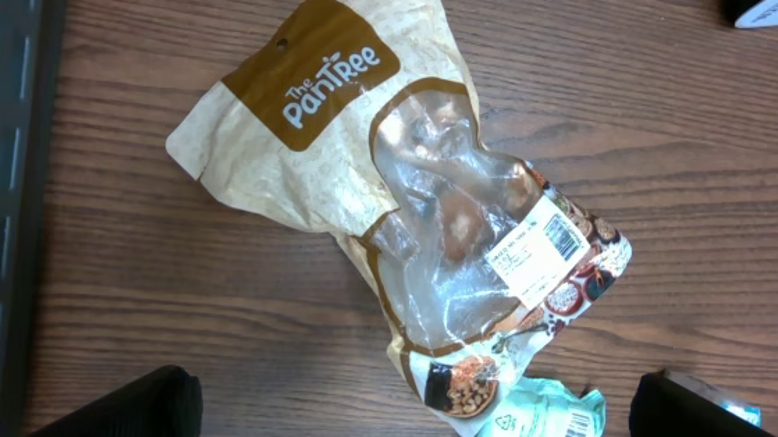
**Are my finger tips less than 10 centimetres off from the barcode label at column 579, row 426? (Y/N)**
N.

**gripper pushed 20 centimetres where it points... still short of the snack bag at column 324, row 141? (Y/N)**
N.

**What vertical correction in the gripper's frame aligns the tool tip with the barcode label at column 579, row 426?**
Down 14.6 centimetres.

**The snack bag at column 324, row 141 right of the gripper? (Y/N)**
N.

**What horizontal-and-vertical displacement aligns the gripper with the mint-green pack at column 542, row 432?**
Right 7.5 centimetres / down 14.5 centimetres.

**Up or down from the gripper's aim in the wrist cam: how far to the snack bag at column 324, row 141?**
Up 2.1 centimetres.

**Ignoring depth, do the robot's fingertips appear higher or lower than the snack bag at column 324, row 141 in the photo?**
Lower.

